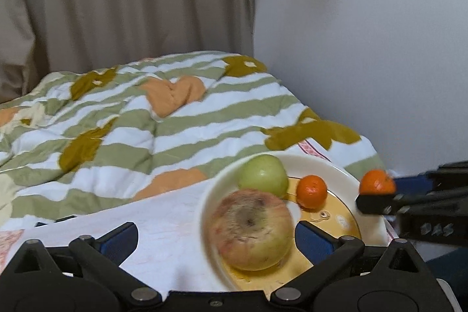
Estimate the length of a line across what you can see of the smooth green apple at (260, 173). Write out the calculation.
True size ≈ 5.2 cm
Edge pixels: (240, 169), (287, 179)
Size in the image = √((287 - 240)² + (179 - 169)²) = 48 px
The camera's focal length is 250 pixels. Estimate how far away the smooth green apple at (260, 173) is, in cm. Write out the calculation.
Distance from the camera = focal length × true size / size in the image = 250 × 5.2 / 48 = 27.1 cm
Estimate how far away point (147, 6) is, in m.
0.981
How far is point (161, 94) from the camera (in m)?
0.744
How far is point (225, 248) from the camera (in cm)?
18.9
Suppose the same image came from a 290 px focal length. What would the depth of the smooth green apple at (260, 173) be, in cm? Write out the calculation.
Distance from the camera = focal length × true size / size in the image = 290 × 5.2 / 48 = 31.4 cm
